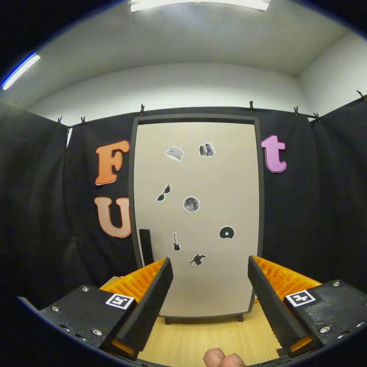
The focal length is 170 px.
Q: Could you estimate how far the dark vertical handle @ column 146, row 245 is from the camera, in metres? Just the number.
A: 0.427
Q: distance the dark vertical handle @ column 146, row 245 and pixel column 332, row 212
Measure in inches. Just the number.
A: 43.1
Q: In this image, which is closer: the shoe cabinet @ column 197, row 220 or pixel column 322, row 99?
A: shoe cabinet @ column 197, row 220
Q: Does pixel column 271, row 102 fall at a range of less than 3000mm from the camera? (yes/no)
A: Yes
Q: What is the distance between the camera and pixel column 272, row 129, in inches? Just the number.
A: 36.7
